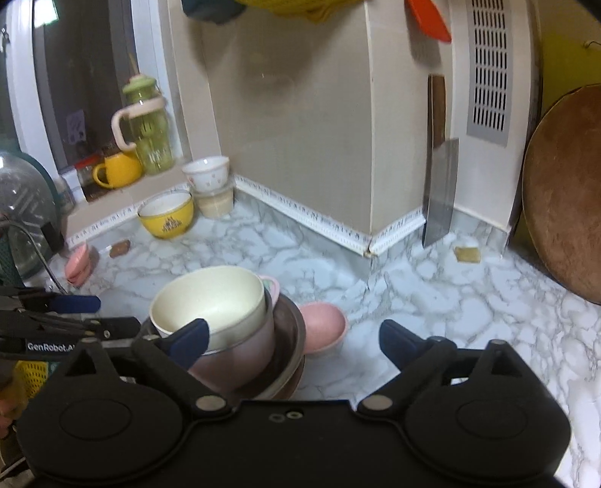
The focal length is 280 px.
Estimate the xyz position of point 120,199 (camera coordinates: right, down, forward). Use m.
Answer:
(-0.435, -0.112, 0.582)

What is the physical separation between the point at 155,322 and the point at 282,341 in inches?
4.82

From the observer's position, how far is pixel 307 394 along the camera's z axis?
0.935ft

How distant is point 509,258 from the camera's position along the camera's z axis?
44.1 centimetres

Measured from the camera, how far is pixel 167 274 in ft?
1.601

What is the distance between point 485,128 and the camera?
0.388 m

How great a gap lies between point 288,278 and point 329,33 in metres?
0.371

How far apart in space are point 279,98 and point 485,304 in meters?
0.465

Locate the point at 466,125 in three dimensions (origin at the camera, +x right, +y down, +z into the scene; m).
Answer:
(0.300, -0.218, 0.417)

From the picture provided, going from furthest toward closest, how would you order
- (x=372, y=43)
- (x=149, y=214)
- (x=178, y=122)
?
(x=178, y=122), (x=149, y=214), (x=372, y=43)

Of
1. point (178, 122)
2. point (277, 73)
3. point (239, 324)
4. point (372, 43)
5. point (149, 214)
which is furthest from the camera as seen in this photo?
point (178, 122)

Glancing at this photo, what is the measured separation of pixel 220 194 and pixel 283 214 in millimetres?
186

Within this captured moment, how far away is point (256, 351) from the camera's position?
0.231 meters

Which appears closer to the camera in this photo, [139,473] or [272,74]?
[139,473]

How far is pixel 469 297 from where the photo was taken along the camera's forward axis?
0.380 metres

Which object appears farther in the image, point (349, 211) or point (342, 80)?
point (349, 211)

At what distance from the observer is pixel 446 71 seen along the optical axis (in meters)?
0.367

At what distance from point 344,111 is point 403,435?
35.9 centimetres

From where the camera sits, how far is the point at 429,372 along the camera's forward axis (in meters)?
0.069

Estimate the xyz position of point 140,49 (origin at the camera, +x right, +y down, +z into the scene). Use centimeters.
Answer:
(-41.2, -51.5, 51.6)

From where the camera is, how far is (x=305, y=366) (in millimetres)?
318

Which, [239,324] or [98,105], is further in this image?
[98,105]

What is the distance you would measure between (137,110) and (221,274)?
0.496 metres
